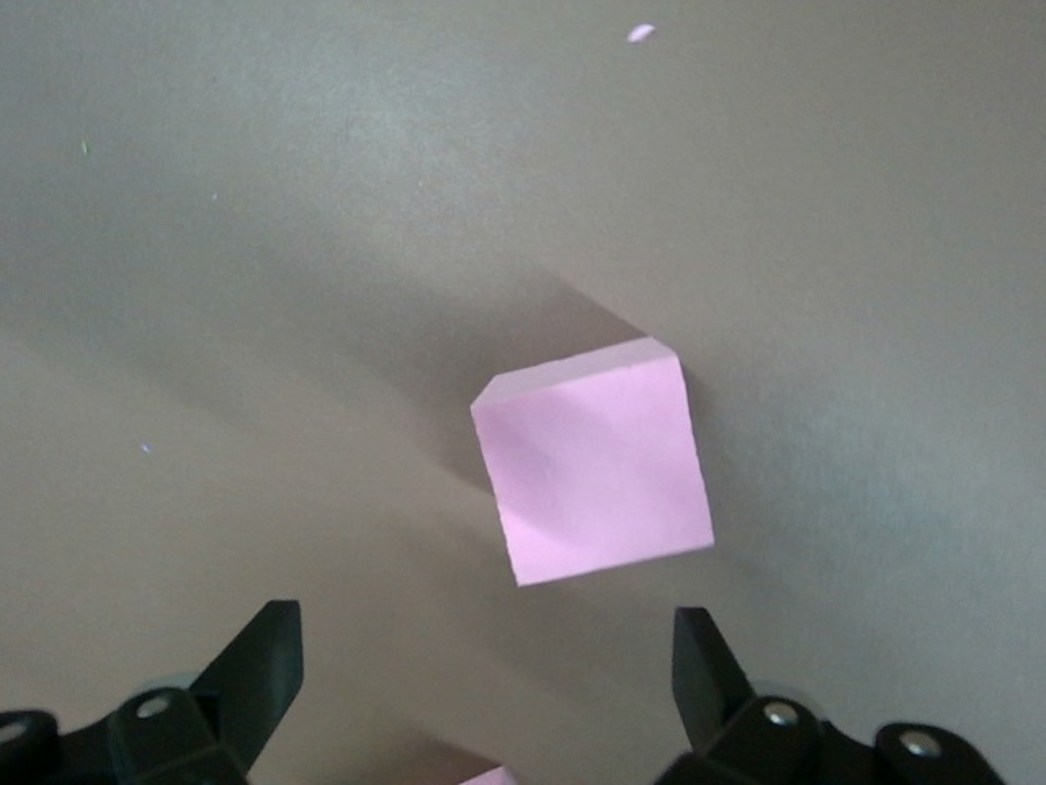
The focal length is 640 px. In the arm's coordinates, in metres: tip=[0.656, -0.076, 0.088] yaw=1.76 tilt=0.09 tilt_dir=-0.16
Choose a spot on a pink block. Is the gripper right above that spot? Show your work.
Pink block: pixel (590, 465)
Spot straight below the gripper: (509, 514)
Offset right in the image: about 0.029 m
Offset up in the image: about 0.037 m
Image right, in the arm's axes = (cos(yaw), sin(yaw)) = (cos(1.76), sin(1.76)) = (-0.188, 0.982)
Image up, in the arm's axes = (-sin(yaw), cos(yaw)) = (-0.982, -0.188)
Move = offset right * image right + offset up * image up = 0.029 * (-0.188, 0.982) + 0.037 * (-0.982, -0.188) = (-0.042, 0.022) m
Goal = tip + move = (0.656, -0.076) + (-0.042, 0.022) = (0.614, -0.054) m
Distance to move = sqrt((-0.042)^2 + 0.022^2) = 0.047 m
Lined up (within 0.02 m)? 0.047 >= 0.02, so no
